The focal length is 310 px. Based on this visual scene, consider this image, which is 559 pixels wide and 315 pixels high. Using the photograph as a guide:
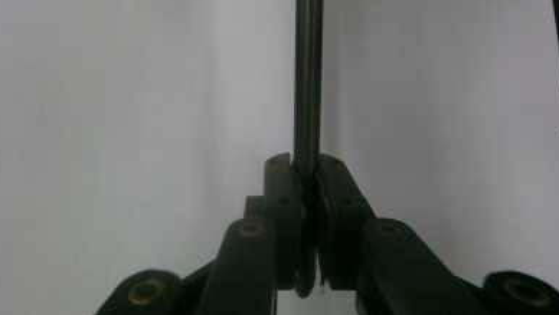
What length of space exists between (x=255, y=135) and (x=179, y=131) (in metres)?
0.036

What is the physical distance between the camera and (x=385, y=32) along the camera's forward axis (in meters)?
0.161

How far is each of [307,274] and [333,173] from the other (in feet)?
0.108

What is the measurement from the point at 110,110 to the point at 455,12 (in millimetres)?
183

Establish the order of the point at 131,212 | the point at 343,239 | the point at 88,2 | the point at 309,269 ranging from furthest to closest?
the point at 88,2 → the point at 131,212 → the point at 309,269 → the point at 343,239

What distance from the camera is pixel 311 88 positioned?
94 millimetres

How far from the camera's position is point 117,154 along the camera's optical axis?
14.4 cm

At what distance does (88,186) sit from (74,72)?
0.193 feet

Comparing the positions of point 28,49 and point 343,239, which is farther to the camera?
point 28,49

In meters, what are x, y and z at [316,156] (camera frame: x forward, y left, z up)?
(0.099, -0.011, 0.000)

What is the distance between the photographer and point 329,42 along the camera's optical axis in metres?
0.159

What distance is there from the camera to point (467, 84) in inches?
6.15

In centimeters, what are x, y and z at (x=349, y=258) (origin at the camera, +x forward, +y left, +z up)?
(7.8, -1.7, -2.5)

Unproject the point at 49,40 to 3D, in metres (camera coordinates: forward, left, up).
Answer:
(0.157, 0.118, 0.060)

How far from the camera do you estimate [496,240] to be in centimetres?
14.0

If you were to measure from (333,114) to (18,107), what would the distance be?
153mm

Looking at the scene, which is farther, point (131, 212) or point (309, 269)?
point (131, 212)

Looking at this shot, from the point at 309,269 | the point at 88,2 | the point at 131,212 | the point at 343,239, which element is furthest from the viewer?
the point at 88,2

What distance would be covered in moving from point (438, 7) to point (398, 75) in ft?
0.151

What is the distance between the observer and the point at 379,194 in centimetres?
14.3

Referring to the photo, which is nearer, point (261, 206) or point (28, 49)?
point (261, 206)

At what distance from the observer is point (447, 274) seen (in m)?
0.058

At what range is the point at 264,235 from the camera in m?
0.070
